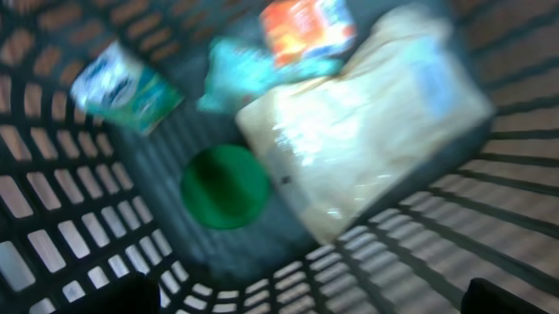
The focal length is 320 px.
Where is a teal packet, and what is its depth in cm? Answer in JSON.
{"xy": [120, 92], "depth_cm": 24.6}
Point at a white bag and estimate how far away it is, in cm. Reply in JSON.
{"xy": [342, 132], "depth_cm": 29.1}
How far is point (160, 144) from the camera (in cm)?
31.4
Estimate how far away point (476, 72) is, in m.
0.343
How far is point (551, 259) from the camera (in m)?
0.179
